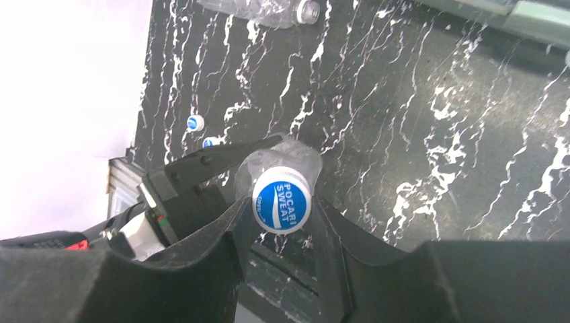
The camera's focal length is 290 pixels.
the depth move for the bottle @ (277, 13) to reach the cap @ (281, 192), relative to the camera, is closer
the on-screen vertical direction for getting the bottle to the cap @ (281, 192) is down
